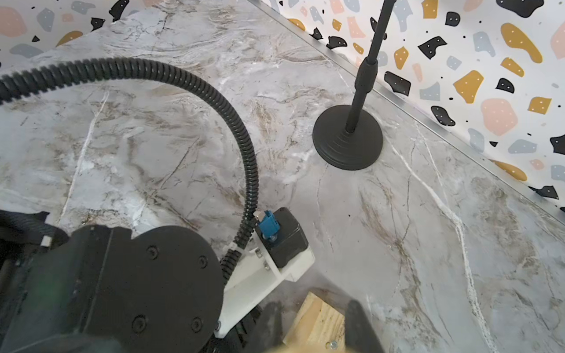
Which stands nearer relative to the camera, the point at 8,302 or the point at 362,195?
the point at 8,302

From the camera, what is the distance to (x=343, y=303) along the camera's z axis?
0.366m

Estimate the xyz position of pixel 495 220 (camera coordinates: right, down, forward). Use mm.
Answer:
(316, 60, 414)

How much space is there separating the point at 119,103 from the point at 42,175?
0.139 meters

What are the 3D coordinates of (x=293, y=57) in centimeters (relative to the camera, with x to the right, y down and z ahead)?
(2.3, -21.8, 56.3)

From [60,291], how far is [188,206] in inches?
11.71

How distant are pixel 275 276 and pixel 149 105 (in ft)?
1.260

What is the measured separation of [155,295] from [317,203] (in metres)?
0.305

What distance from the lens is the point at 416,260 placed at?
389 millimetres

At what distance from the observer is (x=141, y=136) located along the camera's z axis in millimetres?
475

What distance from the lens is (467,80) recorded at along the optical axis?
43.3 cm

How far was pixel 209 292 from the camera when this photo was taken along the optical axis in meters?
0.159

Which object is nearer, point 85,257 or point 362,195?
point 85,257

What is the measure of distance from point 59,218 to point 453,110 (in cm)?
60.5

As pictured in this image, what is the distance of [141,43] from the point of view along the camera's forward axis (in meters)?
0.572

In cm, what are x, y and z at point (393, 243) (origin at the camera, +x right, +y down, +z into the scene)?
(15.3, 8.4, 39.9)

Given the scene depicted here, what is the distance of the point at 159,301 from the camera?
5.51 inches

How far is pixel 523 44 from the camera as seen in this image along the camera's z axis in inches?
13.83

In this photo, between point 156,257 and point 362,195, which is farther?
point 362,195

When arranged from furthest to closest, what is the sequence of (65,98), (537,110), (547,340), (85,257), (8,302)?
(65,98)
(537,110)
(547,340)
(8,302)
(85,257)

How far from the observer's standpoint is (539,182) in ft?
1.460

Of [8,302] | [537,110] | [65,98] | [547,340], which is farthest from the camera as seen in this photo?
[65,98]

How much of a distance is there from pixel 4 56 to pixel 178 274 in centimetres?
67.5
